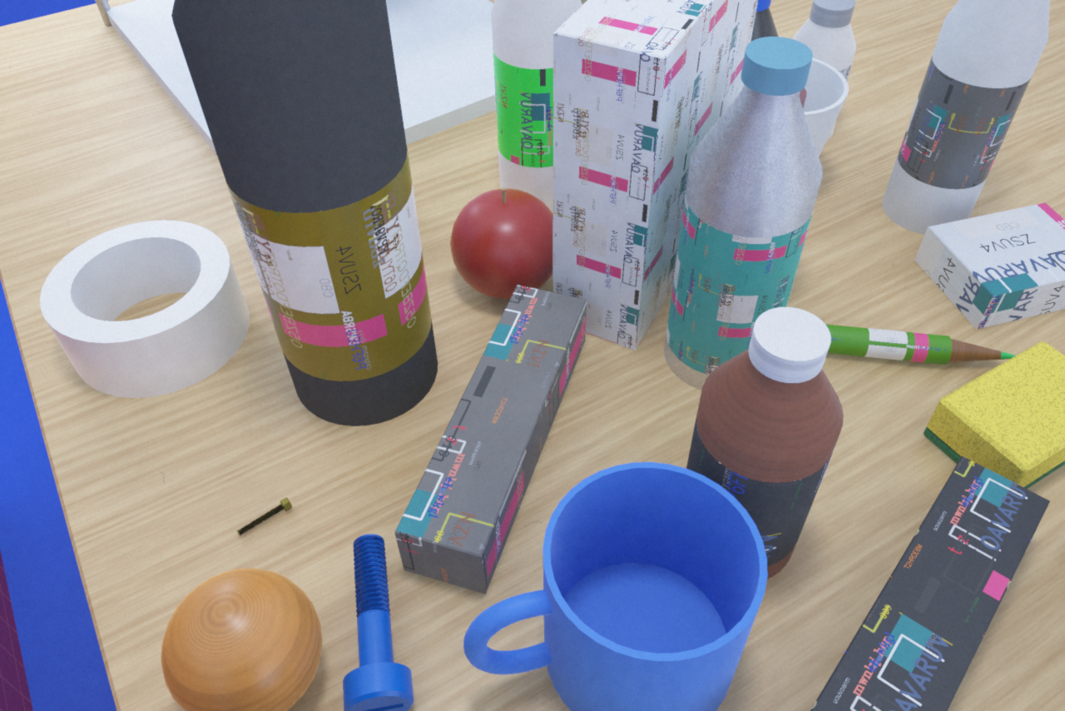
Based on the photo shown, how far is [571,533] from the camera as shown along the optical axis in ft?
1.269

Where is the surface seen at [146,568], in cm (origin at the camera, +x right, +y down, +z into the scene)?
(-19.8, 10.9, 44.3)

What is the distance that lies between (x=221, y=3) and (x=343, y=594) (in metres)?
0.274

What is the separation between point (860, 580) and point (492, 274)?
26.9 centimetres

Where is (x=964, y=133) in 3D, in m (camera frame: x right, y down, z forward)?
(0.276, -0.142, 0.552)

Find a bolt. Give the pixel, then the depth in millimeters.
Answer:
(278, 509), 461 millimeters

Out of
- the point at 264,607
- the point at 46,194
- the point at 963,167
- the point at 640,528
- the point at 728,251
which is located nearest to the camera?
the point at 264,607

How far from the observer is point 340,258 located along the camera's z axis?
412mm

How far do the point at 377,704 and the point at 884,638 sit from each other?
0.221 m

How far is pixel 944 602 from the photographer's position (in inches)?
15.14

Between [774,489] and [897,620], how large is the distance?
0.082 m

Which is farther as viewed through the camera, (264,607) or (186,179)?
(186,179)

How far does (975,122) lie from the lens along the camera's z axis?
546mm

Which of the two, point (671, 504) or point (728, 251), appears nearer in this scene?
point (671, 504)

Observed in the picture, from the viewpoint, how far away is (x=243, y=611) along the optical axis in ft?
1.164

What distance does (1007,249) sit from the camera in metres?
0.555

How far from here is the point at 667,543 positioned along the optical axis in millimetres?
416

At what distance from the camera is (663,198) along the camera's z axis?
478mm
